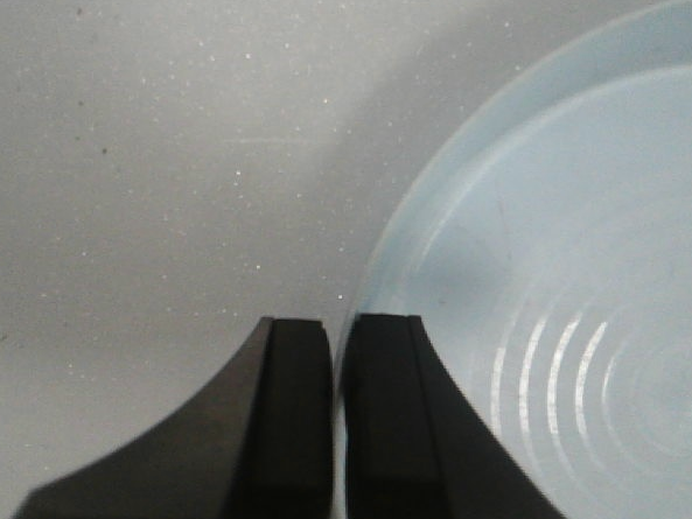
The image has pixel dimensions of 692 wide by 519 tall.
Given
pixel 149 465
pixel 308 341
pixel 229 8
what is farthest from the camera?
pixel 229 8

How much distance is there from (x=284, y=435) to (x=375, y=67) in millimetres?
86

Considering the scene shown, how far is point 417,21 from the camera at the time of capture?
5.08 inches

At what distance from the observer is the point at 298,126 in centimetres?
13.1

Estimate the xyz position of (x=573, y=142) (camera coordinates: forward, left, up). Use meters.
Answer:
(0.137, -0.054, 0.028)

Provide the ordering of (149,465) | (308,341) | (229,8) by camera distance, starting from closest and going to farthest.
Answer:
(149,465), (308,341), (229,8)

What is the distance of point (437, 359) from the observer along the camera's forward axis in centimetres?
10.0

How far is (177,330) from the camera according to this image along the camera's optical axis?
0.445 ft

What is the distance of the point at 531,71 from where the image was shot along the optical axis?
133 mm

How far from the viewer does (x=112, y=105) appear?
0.418 feet

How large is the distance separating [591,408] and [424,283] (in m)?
0.051

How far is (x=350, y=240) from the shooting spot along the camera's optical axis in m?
0.136

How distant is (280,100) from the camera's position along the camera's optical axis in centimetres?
13.0

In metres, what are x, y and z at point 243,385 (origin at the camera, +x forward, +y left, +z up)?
(0.087, 0.015, -0.019)

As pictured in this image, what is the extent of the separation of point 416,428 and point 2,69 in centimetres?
11.6

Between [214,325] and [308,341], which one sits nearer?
[308,341]

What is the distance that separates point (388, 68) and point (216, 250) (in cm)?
5.8

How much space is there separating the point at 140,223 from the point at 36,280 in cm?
2.7

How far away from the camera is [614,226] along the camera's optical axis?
13.9 centimetres

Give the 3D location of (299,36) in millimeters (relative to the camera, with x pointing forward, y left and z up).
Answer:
(128, 11, 51)

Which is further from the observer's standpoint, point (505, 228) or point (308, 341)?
point (505, 228)

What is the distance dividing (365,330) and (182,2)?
0.083 m
